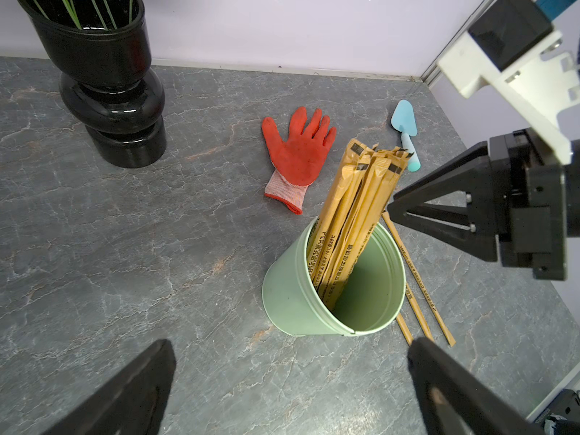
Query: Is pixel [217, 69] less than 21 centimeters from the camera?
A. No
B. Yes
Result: A. No
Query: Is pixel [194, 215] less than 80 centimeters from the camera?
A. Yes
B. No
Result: A. Yes
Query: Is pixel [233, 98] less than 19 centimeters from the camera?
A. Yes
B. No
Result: B. No
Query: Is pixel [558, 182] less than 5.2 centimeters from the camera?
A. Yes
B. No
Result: B. No
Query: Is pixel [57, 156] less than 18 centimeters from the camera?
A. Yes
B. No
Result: B. No
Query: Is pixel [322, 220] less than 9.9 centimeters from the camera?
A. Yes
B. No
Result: B. No
